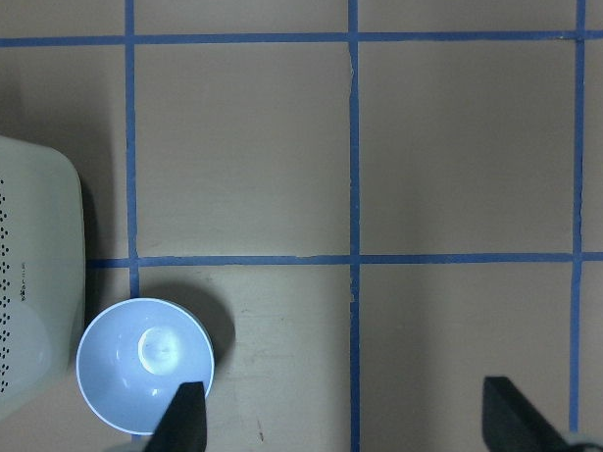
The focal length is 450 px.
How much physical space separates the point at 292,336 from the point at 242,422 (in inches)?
4.32

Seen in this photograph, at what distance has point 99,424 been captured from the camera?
50.6 cm

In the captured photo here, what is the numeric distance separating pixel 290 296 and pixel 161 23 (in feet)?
1.062

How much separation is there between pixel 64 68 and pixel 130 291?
0.822 ft

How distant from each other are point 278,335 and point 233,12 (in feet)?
1.149

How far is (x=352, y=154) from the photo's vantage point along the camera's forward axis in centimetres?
48.5

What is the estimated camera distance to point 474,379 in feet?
1.612

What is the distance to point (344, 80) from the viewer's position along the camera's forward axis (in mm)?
482

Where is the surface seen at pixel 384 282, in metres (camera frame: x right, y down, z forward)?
(0.090, 0.061, 0.489)

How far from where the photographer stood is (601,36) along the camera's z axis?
475 millimetres

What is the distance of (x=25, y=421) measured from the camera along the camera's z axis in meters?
0.506

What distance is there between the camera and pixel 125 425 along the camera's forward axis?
46.1 cm

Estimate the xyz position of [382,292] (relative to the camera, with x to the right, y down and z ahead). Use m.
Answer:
(0.088, 0.072, 0.490)

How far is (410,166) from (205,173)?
220 millimetres

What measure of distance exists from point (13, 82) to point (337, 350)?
1.489ft

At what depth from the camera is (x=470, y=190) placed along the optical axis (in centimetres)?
48.3

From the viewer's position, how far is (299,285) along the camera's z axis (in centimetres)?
49.2

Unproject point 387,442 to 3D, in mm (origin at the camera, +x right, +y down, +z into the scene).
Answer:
(94, 237, 496)
